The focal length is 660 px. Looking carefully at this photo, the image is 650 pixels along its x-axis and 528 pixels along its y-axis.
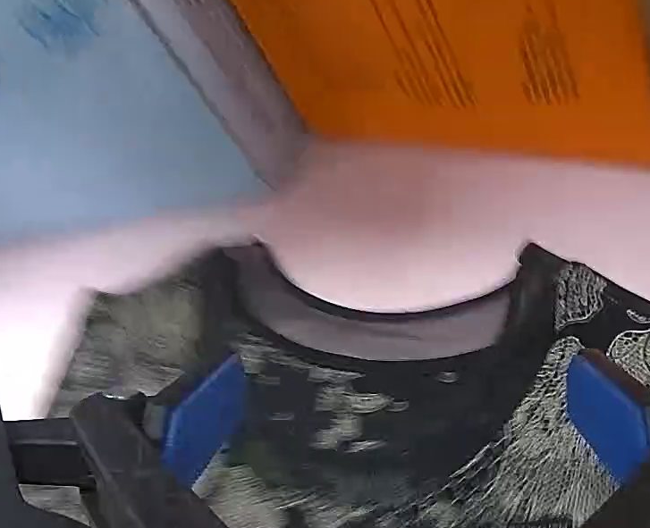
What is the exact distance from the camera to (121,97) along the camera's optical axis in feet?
0.968

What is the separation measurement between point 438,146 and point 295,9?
9.3 cm

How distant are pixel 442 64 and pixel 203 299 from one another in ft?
0.500

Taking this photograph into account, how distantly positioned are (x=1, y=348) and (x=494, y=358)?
1.007 ft

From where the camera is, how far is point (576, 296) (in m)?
0.219

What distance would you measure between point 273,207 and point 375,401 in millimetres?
133

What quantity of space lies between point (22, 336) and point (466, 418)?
11.08 inches

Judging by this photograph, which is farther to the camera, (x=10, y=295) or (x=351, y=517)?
(x=10, y=295)

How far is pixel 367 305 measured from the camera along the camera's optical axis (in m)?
0.282

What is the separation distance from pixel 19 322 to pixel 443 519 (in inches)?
11.81

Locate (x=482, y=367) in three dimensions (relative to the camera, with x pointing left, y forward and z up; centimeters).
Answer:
(-5.5, 23.1, -3.8)

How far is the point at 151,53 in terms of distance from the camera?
269 mm

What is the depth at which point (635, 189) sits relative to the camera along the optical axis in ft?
0.806

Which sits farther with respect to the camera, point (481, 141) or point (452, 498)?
point (481, 141)

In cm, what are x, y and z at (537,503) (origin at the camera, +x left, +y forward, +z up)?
(-6.5, 19.2, -7.7)

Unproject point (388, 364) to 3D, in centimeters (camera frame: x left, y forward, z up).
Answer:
(-2.4, 25.4, -3.9)

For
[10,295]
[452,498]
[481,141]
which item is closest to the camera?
[452,498]

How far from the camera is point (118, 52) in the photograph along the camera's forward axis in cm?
27.2

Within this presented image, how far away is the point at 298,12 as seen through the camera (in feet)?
0.898

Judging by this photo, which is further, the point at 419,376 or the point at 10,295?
the point at 10,295

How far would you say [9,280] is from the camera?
423 millimetres

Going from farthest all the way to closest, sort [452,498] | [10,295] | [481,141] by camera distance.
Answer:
[10,295], [481,141], [452,498]

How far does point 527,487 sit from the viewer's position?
19.7 cm
